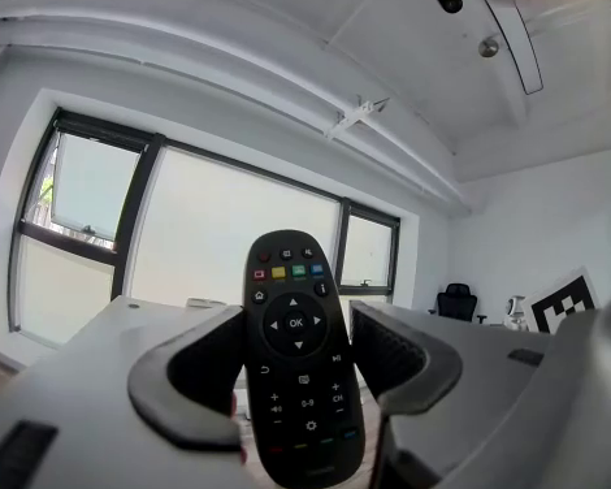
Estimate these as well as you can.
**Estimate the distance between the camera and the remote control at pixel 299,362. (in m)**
~0.10 m

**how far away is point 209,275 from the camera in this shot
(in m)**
~1.34 m

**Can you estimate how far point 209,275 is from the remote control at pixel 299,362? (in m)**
~1.43 m

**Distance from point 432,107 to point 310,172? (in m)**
~2.14 m

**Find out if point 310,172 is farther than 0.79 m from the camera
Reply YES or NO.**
YES

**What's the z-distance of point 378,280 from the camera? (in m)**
~2.23 m

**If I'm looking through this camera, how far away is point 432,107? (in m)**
~1.95 m

